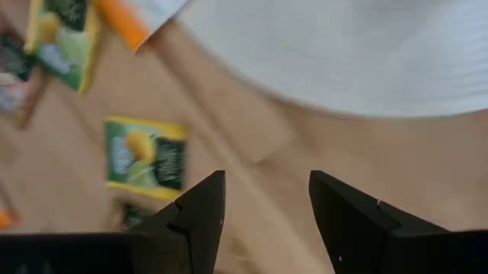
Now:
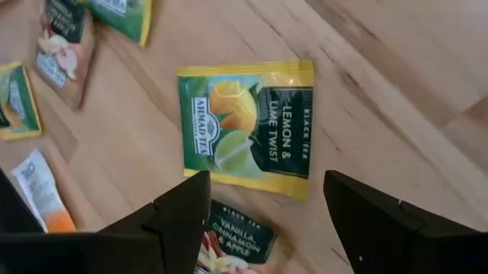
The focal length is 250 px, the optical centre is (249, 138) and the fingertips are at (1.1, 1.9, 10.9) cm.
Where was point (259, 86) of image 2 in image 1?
[156, 135]
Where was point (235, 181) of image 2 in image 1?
[141, 191]
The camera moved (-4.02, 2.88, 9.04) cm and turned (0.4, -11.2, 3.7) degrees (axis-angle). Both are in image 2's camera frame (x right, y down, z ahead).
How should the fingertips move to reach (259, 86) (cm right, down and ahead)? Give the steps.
In image 1: (156, 135)
Lens distortion: small
With the camera's turn undone = (156, 135) rotated by (-0.4, 11.2, -3.7) degrees = (209, 141)
Shift in y = 141 - 86 = 55 px
Pixels from centre = 141 - 138 = 3 px
Depth = (focal length * move down - pixels from centre * move ahead) / shift = (250 * 2.88 - 3 * 9.04) / 55 = (720 - 27.12) / 55 = 692.88 / 55 = 12.6 cm
Right of the camera = (x - centre x) * depth / focal length = (259 - 249) * 12.6 / 250 = 0.5 cm
Down from the camera = (y - centre y) * depth / focal length = (86 - 138) * 12.6 / 250 = -2.6 cm
Offset = (right, down, depth) - fingertips = (0.5, -2.6, 12.6) - (1.1, 1.9, 10.9) = (-0.6, -4.5, 1.7) cm
Is that point where the fingertips would close? no
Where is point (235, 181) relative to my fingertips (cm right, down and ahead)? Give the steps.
In image 1: (141, 191)
Lens distortion: small
With the camera's turn undone = (141, 191) rotated by (-0.4, 11.2, -3.7) degrees = (198, 195)
Shift in x = 198 - 235 = -37 px
Pixels from centre = 198 - 249 = -51 px
Depth = (focal length * move right - pixels from centre * move ahead) / shift = (250 * (-4.02) - (-51) * 9.04) / (-37) = (-1005 - (-461.04)) / (-37) = -543.96 / (-37) = 14.7 cm
Right of the camera = (x - centre x) * depth / focal length = (235 - 249) * 14.7 / 250 = -0.8 cm
Down from the camera = (y - centre y) * depth / focal length = (181 - 138) * 14.7 / 250 = 2.5 cm
Offset = (right, down, depth) - fingertips = (-0.8, 2.5, 14.7) - (1.1, 1.9, 10.9) = (-1.9, 0.6, 3.8) cm
Is that point where the fingertips would close? no
